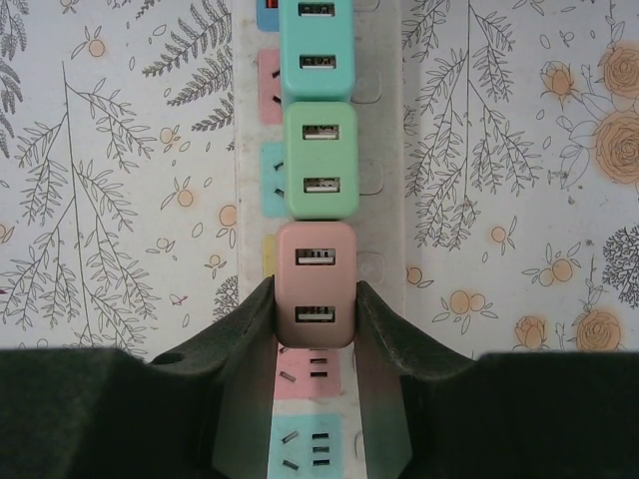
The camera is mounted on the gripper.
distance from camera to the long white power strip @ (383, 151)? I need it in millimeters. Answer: 180 mm
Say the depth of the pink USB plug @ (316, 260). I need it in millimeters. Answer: 130 mm
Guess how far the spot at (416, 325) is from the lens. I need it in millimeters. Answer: 214 mm
